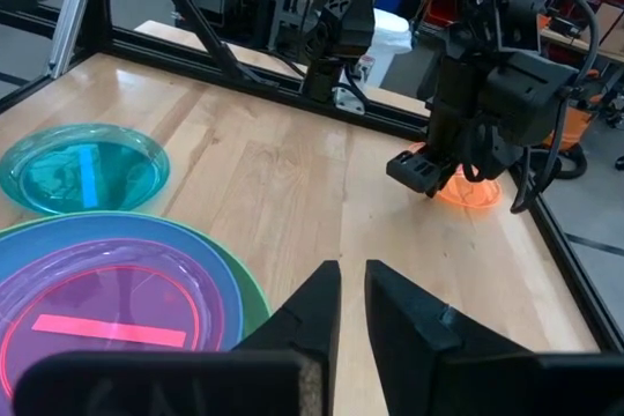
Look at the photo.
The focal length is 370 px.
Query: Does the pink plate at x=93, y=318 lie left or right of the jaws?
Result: left
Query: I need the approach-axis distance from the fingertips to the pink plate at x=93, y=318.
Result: 12.8 cm
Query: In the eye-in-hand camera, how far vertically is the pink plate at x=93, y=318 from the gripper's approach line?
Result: down 11.3 cm
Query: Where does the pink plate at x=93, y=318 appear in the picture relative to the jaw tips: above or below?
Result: below
